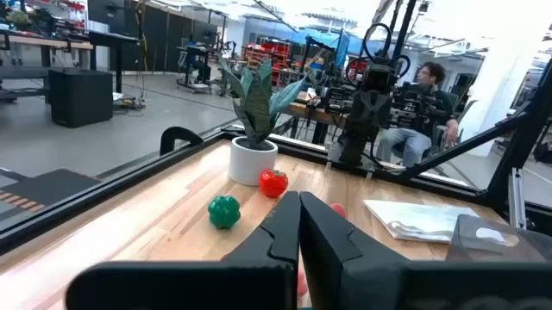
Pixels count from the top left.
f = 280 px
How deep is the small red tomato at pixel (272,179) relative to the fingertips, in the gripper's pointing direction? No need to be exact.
approximately 15 inches
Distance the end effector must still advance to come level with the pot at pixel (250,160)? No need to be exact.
approximately 16 inches
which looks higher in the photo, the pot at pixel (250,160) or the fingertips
the pot at pixel (250,160)
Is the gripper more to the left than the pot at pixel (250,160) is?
no
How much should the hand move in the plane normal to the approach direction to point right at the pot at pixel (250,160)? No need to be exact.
left: 3 inches, down: 5 inches
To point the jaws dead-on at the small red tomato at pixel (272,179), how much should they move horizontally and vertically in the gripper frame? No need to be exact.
left: 1 inch, down: 6 inches
